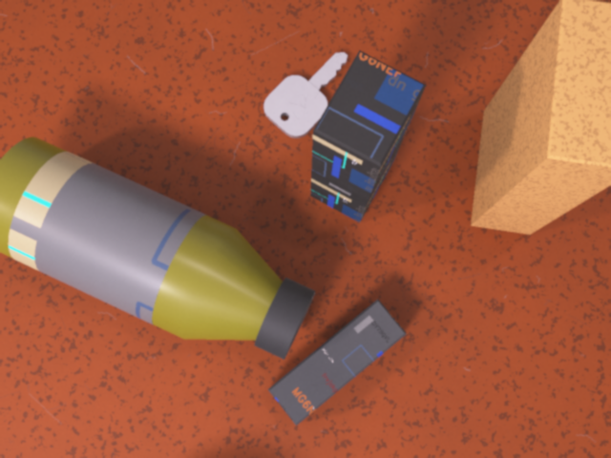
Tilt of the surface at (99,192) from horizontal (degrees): 32 degrees
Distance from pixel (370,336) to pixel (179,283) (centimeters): 8.2 cm
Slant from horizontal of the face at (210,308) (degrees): 35 degrees
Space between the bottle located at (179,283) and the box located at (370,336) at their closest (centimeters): 0.6 cm
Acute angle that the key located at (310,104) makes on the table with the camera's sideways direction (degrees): 48 degrees
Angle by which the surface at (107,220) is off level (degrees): 9 degrees
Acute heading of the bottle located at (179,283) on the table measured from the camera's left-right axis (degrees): 25 degrees
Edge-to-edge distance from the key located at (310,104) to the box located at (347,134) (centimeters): 1.3 cm
